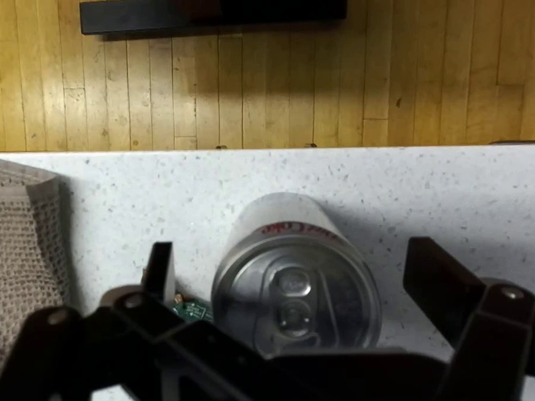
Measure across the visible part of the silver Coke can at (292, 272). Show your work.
True size ≈ 5.0 cm
Edge pixels: (214, 280), (366, 266)
Apparent size = sqrt((366 - 214)^2 + (280 - 266)^2) = 153 px
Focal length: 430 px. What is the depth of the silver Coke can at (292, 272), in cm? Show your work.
Distance = focal length * true size / apparent size = 430 * 5.0 / 153 = 14.1 cm
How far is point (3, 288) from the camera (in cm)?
25.2
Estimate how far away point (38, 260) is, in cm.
24.0
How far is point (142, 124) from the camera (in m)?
1.180
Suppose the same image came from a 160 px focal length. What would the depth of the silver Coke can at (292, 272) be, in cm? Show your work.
Distance = focal length * true size / apparent size = 160 * 5.0 / 153 = 5.2 cm
